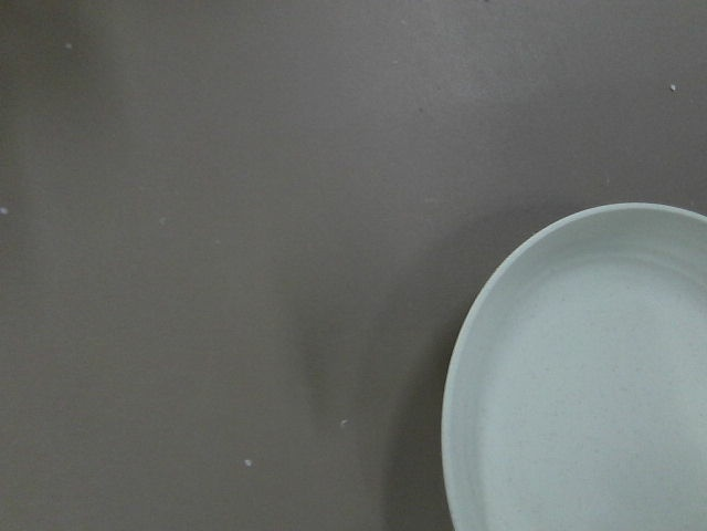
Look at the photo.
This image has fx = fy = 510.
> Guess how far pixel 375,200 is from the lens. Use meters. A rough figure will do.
about 0.25 meters
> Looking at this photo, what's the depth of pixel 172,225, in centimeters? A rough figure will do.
about 23 centimeters
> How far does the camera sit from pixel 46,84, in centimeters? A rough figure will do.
about 23 centimeters
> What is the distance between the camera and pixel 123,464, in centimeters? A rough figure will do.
about 20 centimeters
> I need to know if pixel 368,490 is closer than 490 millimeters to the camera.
yes
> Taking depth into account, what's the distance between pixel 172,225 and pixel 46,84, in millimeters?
about 87 millimeters
